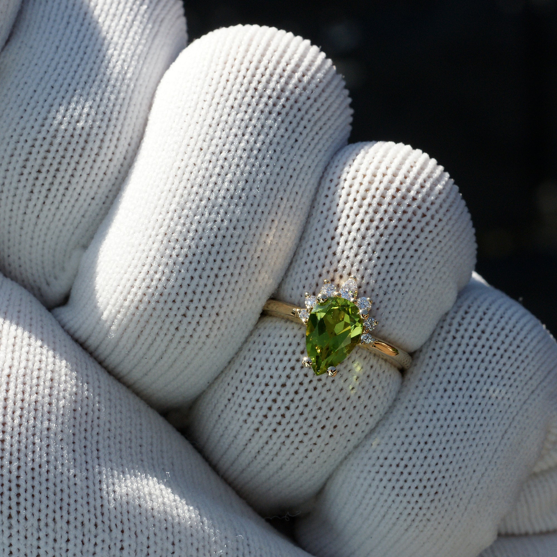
Looking at this photo, what's the depth of the ring at (336,327)?
About 10.2 centimetres.
Need depth of the cluster of diamonds from the camera.
About 10.4 centimetres.
The ring at (336,327) from the green gemstone at (332,332), distance?
About 0.1 centimetres.
